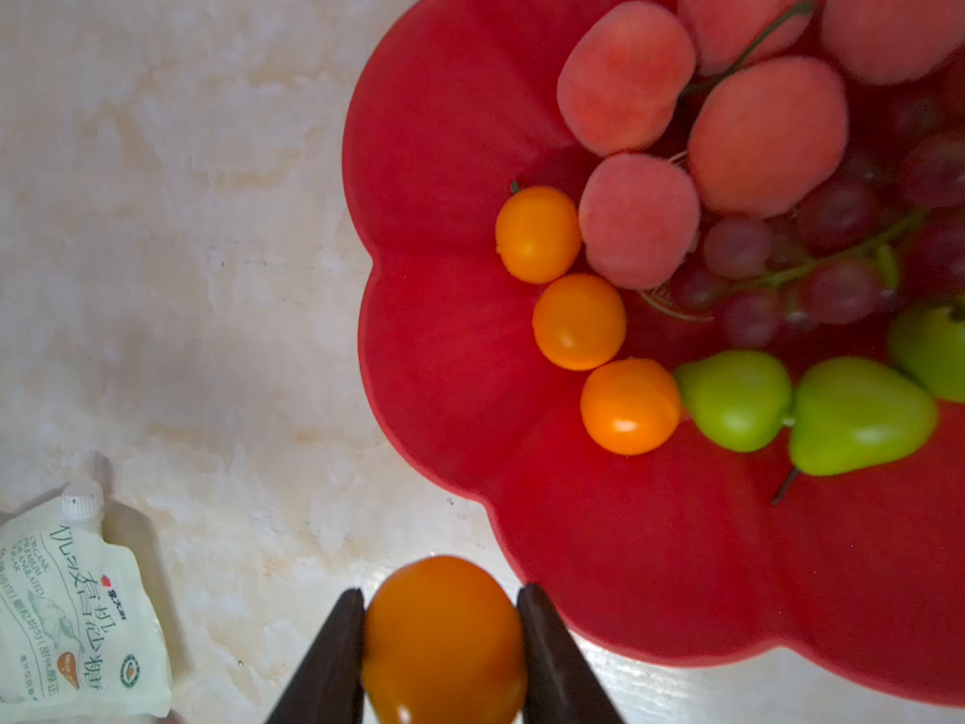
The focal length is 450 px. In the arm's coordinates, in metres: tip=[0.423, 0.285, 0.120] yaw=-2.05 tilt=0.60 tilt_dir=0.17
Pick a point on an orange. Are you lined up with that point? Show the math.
Orange: pixel (444, 652)
Going straight down, the gripper lands at: (438, 610)
Error right in the picture ≈ 0.008 m
Error up in the picture ≈ 0.003 m
Picture right, in the arm's axes = (cos(yaw), sin(yaw)) = (cos(-2.05), sin(-2.05)) = (-0.461, -0.887)
Picture up, in the arm's axes = (-sin(yaw), cos(yaw)) = (0.887, -0.461)
Move = error right × picture right + error up × picture up = 0.008 × (-0.461, -0.887) + 0.003 × (0.887, -0.461) = (-0.001, -0.008) m
Goal = tip + move = (0.423, 0.285) + (-0.001, -0.008) = (0.422, 0.277) m
Length of the move = √((-0.001)² + (-0.008)²) = 0.008 m
Lined up (within 0.02 m)? 0.008 < 0.02, so yes
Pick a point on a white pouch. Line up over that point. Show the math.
White pouch: pixel (43, 616)
Going straight down, the gripper lands at: (438, 610)
Error right in the picture ≈ -0.339 m
Error up in the picture ≈ -0.119 m
Picture right, in the arm's axes = (cos(yaw), sin(yaw)) = (cos(-2.05), sin(-2.05)) = (-0.461, -0.887)
Picture up, in the arm's axes = (-sin(yaw), cos(yaw)) = (0.887, -0.461)
Move = error right × picture right + error up × picture up = -0.339 × (-0.461, -0.887) + (-0.119) × (0.887, -0.461) = (0.051, 0.356) m
Goal = tip + move = (0.423, 0.285) + (0.051, 0.356) = (0.474, 0.641) m
Length of the move = √(0.051² + 0.356²) = 0.360 m
Lined up before moving (within 0.02 m)? 0.360 ≥ 0.02, so no
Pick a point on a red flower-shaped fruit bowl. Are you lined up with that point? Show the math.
Red flower-shaped fruit bowl: pixel (915, 569)
Going straight down, the gripper lands at: (438, 610)
Error right in the picture ≈ 0.110 m
Error up in the picture ≈ -0.004 m
Picture right, in the arm's axes = (cos(yaw), sin(yaw)) = (cos(-2.05), sin(-2.05)) = (-0.461, -0.887)
Picture up, in the arm's axes = (-sin(yaw), cos(yaw)) = (0.887, -0.461)
Move = error right × picture right + error up × picture up = 0.110 × (-0.461, -0.887) + (-0.004) × (0.887, -0.461) = (-0.054, -0.096) m
Goal = tip + move = (0.423, 0.285) + (-0.054, -0.096) = (0.369, 0.189) m
Length of the move = √((-0.054)² + (-0.096)²) = 0.110 m
Lined up (within 0.02 m)? 0.110 ≥ 0.02, so no
